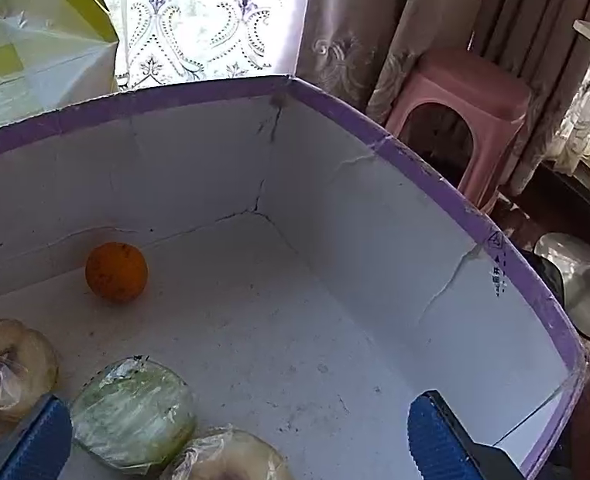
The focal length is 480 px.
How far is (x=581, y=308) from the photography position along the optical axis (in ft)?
4.124

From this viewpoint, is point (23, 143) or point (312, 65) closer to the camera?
point (23, 143)

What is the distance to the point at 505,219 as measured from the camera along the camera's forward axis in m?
1.470

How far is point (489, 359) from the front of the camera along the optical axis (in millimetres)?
231

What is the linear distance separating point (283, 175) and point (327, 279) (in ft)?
0.252

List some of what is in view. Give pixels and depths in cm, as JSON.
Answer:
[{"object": "purple-edged white box", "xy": [533, 295], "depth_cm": 20.5}, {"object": "pink stool", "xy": [460, 109], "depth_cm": 101.5}]

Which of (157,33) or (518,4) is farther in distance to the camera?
(518,4)

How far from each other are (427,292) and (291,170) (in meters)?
0.123

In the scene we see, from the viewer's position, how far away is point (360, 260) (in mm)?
296

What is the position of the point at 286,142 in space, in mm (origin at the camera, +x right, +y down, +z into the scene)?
(-5, -65, 311)

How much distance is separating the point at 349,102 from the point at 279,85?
0.898 meters

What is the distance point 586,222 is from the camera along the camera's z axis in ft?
4.899

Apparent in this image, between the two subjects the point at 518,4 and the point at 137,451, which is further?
the point at 518,4

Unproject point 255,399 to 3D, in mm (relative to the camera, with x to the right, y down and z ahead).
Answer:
(-21, 89, 256)

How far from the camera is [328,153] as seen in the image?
0.953 feet

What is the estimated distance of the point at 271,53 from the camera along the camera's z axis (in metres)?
1.130

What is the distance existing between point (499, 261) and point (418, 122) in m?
1.019

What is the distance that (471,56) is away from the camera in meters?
1.130
